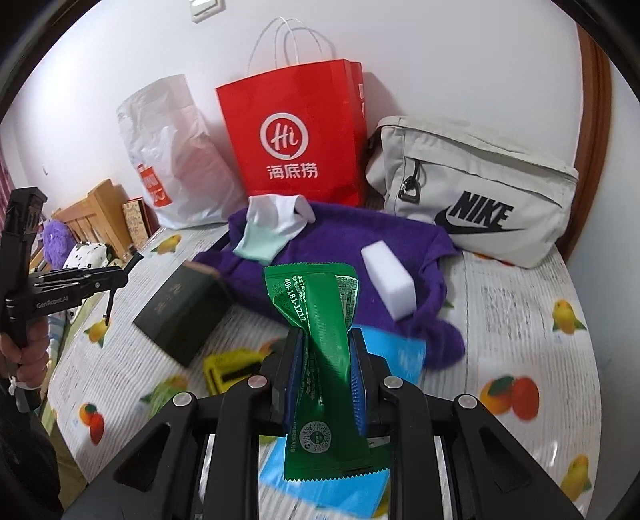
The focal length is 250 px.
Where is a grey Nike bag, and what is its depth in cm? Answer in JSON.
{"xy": [501, 197], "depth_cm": 26.6}
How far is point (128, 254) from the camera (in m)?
0.676
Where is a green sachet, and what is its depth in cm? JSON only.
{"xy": [316, 297], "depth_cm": 12.2}
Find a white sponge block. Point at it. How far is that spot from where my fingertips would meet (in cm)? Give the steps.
Where the fingertips would meet: at (326, 339), depth ≈ 12.9 cm
White sponge block: at (394, 284), depth ≈ 23.9 cm
Forward = object depth - fingertip depth = 23.9 - 12.9 = 11.0 cm
Right of the fingertips ≈ 6.8 cm
Down from the fingertips ≈ -2.4 cm
Distance = √(forward² + right² + down²) = √(11.0² + 6.8² + (-2.4)²) = 13.2 cm
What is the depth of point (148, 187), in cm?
39.5
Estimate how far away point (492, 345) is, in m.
0.229
